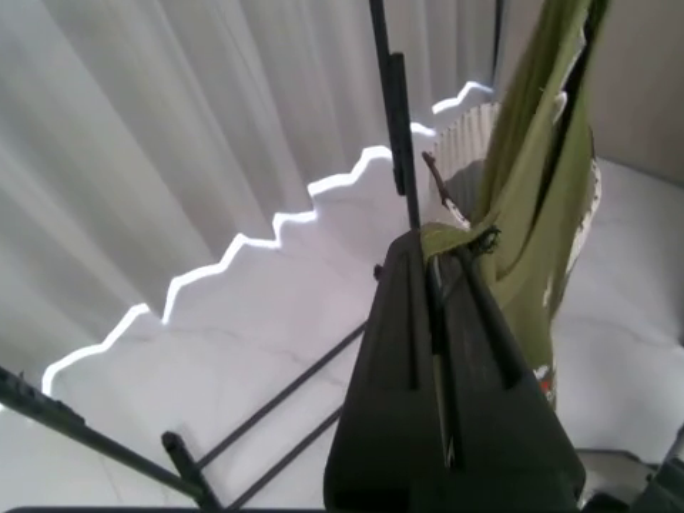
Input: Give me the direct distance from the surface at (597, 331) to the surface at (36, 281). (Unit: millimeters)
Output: approx 1465 millimeters
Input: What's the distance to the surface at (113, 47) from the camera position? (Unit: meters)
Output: 1.085 meters.
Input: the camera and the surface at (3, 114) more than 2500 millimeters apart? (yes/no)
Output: No.
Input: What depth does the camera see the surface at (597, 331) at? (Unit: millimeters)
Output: It's 1158 millimeters away.
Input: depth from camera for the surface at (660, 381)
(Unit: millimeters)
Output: Approximately 1037 millimeters.
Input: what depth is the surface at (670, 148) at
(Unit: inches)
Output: 54.4 inches or so.
